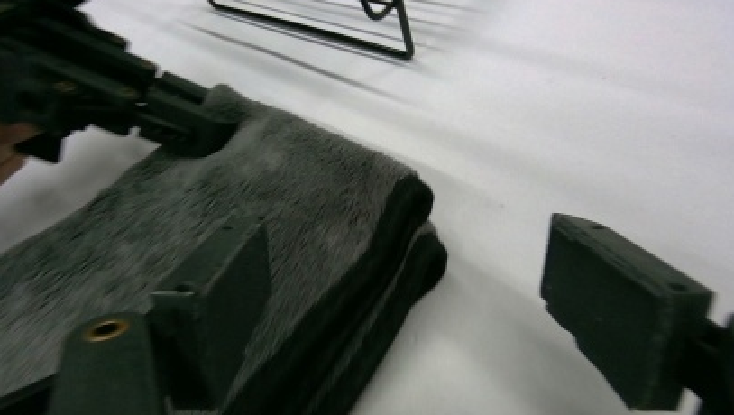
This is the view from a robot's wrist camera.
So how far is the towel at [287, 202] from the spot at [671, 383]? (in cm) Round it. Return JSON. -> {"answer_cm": 12}
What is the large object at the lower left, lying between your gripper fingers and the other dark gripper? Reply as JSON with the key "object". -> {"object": "folded towel"}
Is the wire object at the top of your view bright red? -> No, the wire object at the top is black.
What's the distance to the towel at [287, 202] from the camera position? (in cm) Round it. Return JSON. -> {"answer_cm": 15}
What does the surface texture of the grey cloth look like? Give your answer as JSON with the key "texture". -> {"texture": "fuzzy"}
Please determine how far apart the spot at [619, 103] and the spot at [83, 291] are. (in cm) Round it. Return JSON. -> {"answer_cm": 23}
